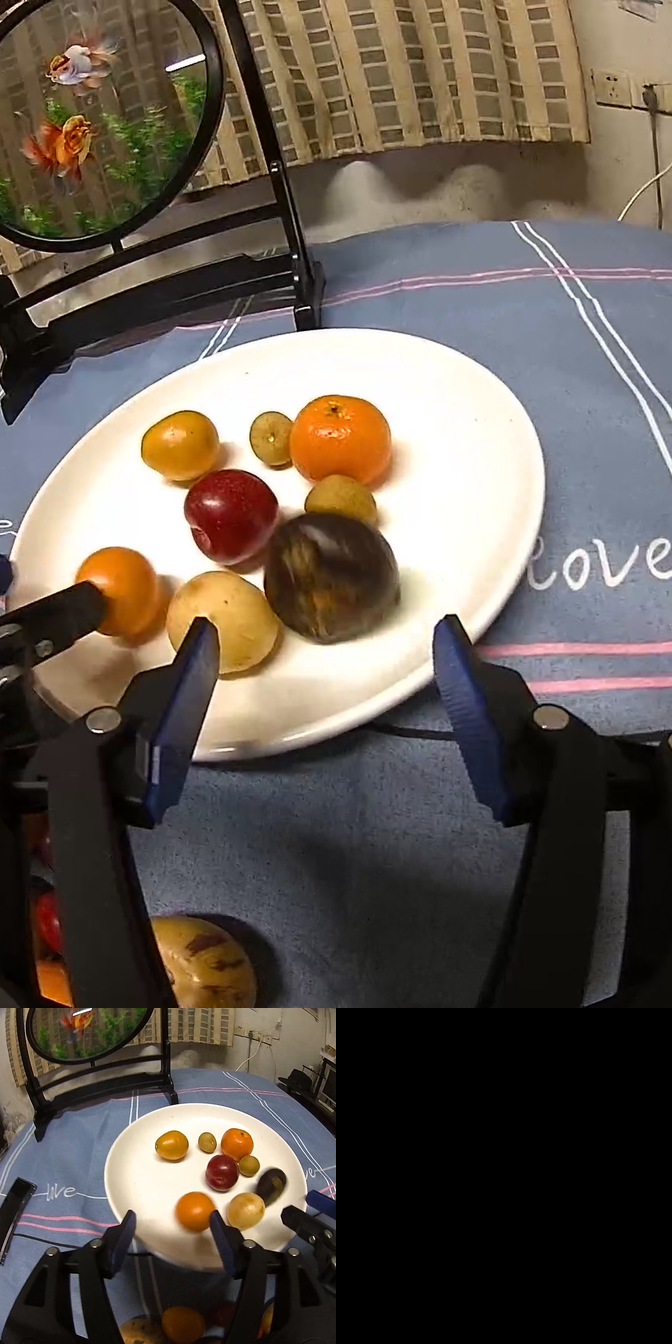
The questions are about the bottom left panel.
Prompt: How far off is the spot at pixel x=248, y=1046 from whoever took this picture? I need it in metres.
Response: about 0.699 m

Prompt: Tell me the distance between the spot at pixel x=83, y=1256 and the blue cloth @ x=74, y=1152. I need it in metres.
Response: about 0.219 m

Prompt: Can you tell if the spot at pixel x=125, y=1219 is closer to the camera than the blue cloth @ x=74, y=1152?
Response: yes

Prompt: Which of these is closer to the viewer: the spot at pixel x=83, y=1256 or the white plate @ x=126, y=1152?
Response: the spot at pixel x=83, y=1256

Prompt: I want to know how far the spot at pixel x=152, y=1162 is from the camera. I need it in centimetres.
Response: about 20.9 cm

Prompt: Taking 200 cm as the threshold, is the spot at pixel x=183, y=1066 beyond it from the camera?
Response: no

